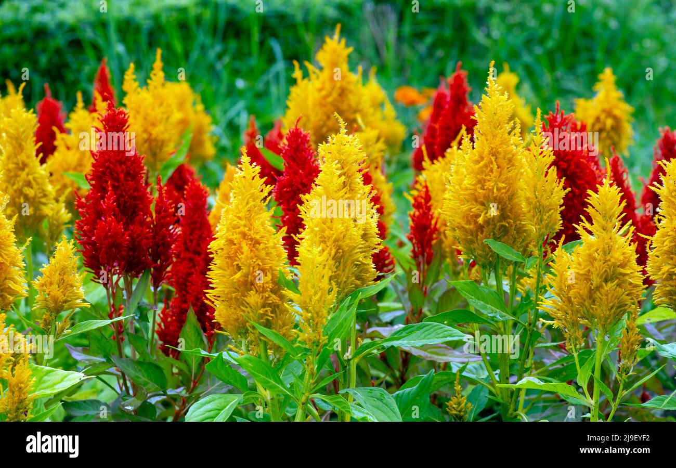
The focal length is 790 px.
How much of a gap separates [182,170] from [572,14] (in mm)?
7478

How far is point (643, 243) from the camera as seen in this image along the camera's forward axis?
281 cm

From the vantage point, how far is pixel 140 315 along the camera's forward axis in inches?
115

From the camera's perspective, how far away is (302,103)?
13.1 ft

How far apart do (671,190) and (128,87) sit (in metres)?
2.62

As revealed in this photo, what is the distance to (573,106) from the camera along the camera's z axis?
9031 millimetres

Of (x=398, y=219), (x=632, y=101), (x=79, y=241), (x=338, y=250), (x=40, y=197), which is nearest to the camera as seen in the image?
(x=338, y=250)

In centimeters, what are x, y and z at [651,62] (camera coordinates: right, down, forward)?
(373, -204, 937)

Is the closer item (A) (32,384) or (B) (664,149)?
(A) (32,384)

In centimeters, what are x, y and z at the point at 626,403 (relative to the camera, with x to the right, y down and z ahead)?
(84, 49, 229)

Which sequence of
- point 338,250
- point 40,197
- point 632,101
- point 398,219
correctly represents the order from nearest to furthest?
point 338,250 → point 40,197 → point 398,219 → point 632,101

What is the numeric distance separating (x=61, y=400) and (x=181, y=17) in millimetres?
6658

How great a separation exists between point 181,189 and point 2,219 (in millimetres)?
1596

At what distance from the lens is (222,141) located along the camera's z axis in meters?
7.34

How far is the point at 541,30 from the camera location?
9.62m

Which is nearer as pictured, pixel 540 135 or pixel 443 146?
pixel 540 135

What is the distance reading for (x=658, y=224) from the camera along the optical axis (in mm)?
2199

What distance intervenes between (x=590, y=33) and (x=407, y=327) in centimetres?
866

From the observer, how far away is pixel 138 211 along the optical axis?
2.64 m

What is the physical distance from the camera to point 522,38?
9352 mm

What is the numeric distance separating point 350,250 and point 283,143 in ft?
2.76

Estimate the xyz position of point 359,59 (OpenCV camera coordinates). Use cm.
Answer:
(24, -199, 898)

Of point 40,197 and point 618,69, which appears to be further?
point 618,69
